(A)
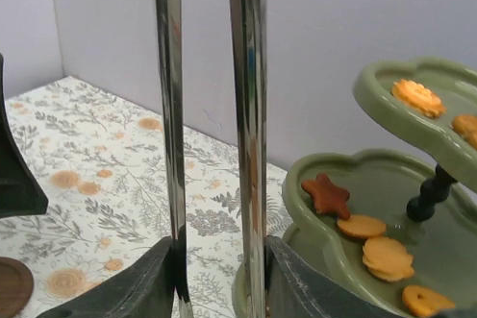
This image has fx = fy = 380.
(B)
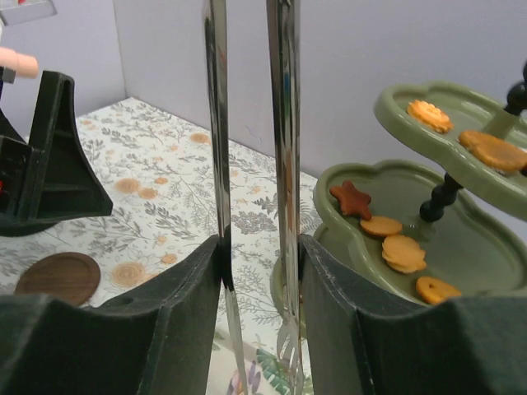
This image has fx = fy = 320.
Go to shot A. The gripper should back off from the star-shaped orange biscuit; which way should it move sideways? Left
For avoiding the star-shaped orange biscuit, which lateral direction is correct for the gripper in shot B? Left
